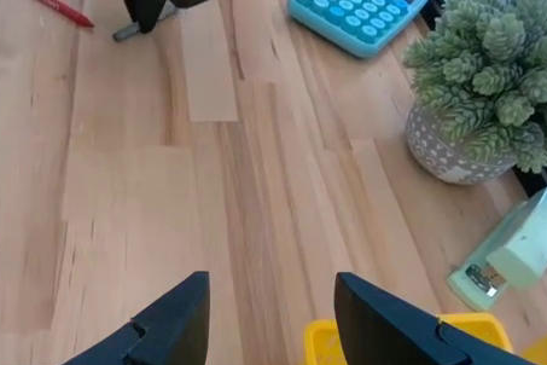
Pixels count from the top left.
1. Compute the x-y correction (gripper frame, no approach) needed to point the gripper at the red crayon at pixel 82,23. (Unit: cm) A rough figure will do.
16 cm to the left and 10 cm up
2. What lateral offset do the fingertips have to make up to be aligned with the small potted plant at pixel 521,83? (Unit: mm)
165 mm to the right
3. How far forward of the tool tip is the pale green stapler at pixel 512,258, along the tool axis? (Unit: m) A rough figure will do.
0.13 m
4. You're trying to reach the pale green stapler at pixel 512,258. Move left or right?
right
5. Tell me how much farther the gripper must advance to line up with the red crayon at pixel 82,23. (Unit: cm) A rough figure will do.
31 cm
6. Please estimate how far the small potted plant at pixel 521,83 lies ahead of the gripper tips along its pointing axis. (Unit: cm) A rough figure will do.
16 cm
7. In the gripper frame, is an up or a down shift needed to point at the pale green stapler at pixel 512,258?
down
